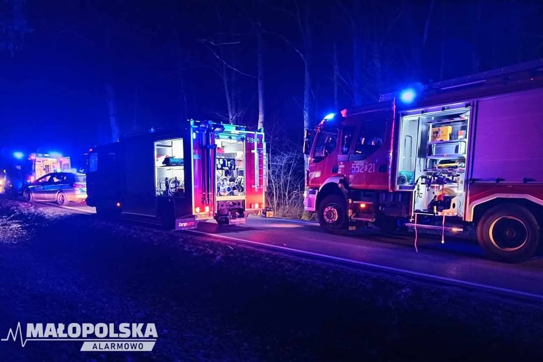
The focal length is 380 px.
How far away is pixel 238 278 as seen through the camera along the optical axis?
6.00m

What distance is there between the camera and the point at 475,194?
7539mm

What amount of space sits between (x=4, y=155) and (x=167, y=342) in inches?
1942

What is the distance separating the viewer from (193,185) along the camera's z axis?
10.2 meters

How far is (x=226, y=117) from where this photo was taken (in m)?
22.6

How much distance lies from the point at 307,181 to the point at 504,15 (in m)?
11.7

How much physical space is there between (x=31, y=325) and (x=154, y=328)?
1.36m

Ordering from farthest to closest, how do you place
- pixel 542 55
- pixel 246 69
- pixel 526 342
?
pixel 246 69 → pixel 542 55 → pixel 526 342

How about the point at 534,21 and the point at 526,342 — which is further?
the point at 534,21

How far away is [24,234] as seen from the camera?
1005cm

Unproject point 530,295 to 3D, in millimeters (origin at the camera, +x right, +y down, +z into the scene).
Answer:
(3550, 1571, 5258)

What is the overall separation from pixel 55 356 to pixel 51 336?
503 millimetres

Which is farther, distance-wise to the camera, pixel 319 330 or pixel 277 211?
pixel 277 211

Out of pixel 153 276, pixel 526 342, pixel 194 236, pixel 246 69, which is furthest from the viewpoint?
pixel 246 69

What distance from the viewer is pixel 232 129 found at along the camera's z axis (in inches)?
433

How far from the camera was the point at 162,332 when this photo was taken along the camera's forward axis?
4.12 metres

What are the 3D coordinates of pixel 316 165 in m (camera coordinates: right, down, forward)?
(1.29, -0.46, 11.01)

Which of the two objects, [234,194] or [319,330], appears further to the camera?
[234,194]

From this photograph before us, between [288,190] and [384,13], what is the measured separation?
8440 mm

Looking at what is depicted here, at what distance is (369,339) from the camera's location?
395 centimetres

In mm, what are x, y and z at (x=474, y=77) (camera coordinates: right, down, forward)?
(4152, -2122, 7855)

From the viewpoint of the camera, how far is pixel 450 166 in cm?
848

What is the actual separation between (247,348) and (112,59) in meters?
27.1
